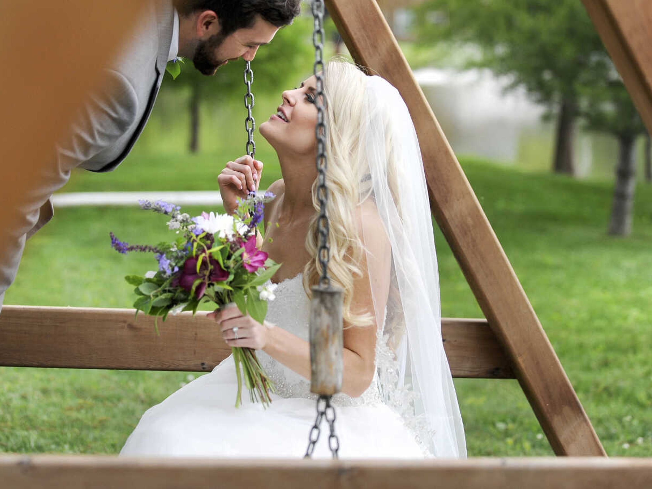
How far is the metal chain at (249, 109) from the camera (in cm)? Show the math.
Edges: (248, 61), (250, 156)
Real size ≈ 38.5 cm
Size in pixels = √((250 − 248)² + (156 − 61)²) = 95 px
Focal length ≈ 810 px
Depth = focal length × real size / size in pixels = 810 × 38.5 / 95 = 328.3 cm
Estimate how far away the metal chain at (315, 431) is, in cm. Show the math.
Edges: (318, 396), (311, 458)
Real size ≈ 16.2 cm
Size in pixels = √((318 − 311)² + (458 − 396)²) = 62 px
Depth = focal length × real size / size in pixels = 810 × 16.2 / 62 = 211.6 cm
